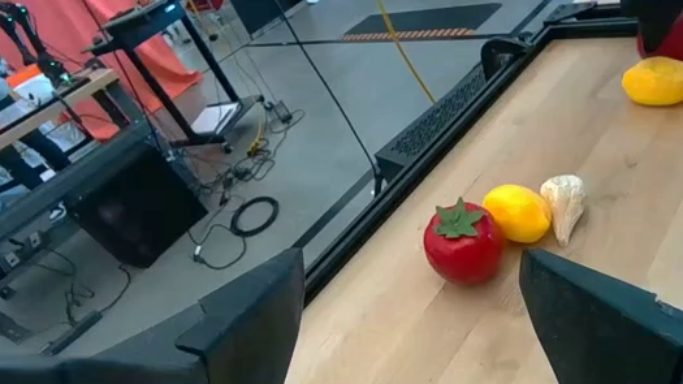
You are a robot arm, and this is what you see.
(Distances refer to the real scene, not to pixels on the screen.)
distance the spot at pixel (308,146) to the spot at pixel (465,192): 2.1 meters.
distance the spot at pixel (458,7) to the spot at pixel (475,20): 0.4 meters.
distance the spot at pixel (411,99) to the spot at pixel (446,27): 1.0 meters.
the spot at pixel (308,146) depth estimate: 2.6 meters.
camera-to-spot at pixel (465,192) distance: 0.5 meters.
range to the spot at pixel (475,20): 3.1 meters.
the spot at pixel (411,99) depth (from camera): 2.5 meters.
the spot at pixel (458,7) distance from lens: 3.4 meters.
